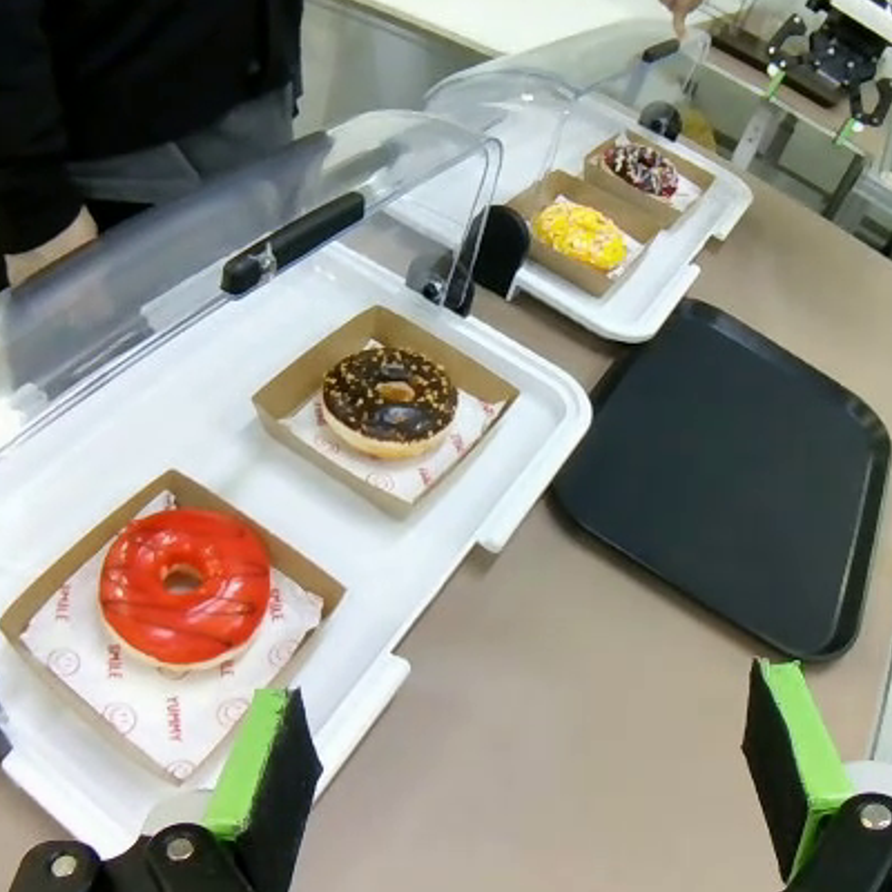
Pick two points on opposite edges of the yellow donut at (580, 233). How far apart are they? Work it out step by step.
Actual size ≈ 9.0 cm
Edges: (540, 213), (624, 254)
Size in the image = √((624 - 540)² + (254 - 213)²) = 93 px
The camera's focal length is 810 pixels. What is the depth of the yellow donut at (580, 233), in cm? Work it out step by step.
Distance = focal length · actual size / size in the image = 810 · 9.0 / 93 = 78.4 cm
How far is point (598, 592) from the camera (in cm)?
52.5
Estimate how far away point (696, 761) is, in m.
0.46
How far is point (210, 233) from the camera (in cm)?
37.5
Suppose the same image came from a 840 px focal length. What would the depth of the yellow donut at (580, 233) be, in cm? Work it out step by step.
Distance = focal length · actual size / size in the image = 840 · 9.0 / 93 = 81.3 cm
